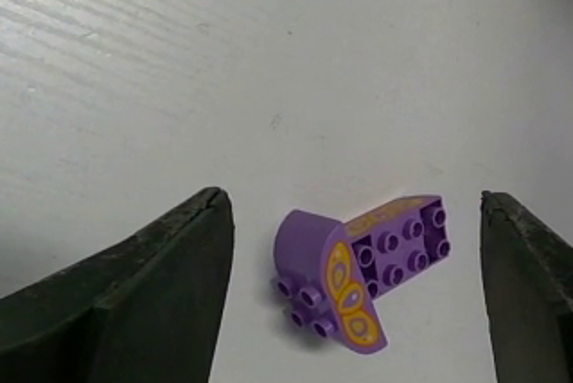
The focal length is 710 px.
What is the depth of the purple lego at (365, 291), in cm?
30.5
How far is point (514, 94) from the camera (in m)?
0.405
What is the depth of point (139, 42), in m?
0.250
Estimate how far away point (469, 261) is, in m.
0.387
